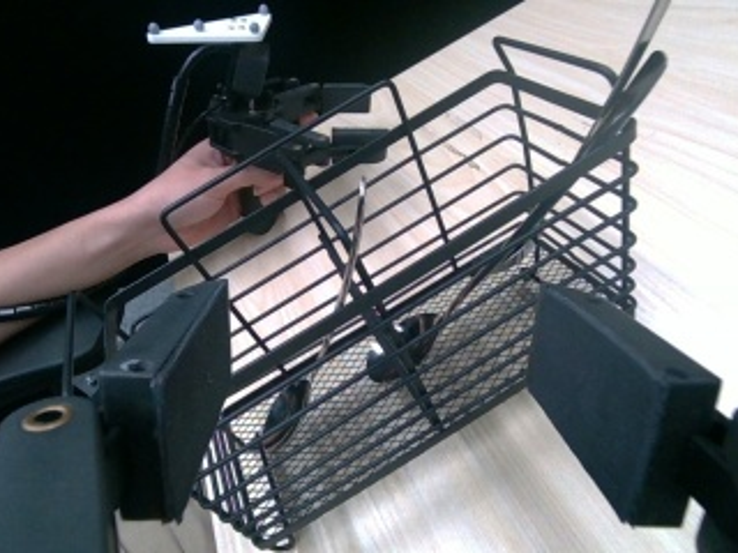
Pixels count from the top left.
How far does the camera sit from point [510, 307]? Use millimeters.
Roughly 293 millimeters
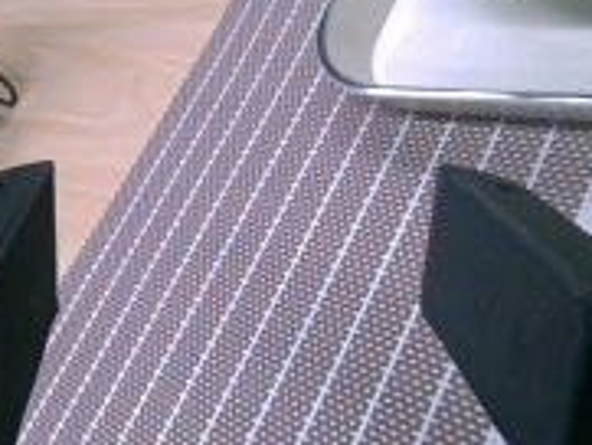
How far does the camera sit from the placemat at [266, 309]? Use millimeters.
Roughly 194 millimeters
